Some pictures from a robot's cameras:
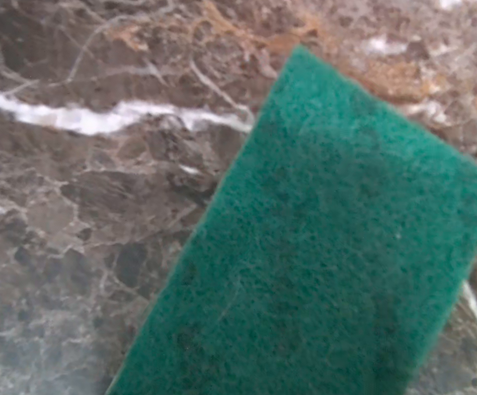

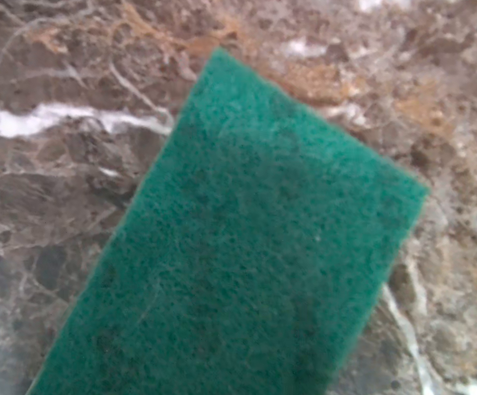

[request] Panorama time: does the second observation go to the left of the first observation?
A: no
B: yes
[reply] A
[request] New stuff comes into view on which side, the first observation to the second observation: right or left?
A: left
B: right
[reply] B
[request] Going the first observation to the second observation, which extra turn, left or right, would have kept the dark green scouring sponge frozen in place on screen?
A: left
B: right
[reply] A
